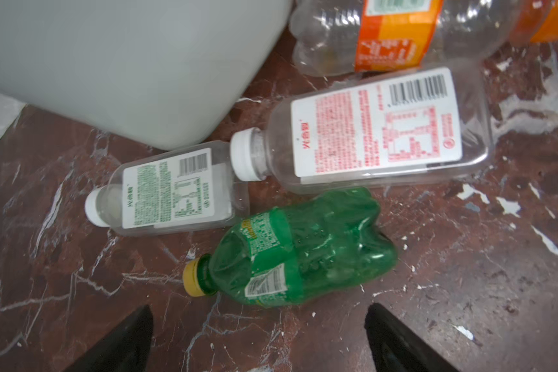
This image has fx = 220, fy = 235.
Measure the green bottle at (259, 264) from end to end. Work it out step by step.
Actual size ≈ 15.2 cm
Opposite edges: (184, 289), (377, 226)
Size in pixels = sqrt((377 - 184)^2 + (289 - 226)^2) = 203 px
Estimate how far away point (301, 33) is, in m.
0.15
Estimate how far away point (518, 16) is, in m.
0.12
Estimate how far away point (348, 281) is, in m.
0.12
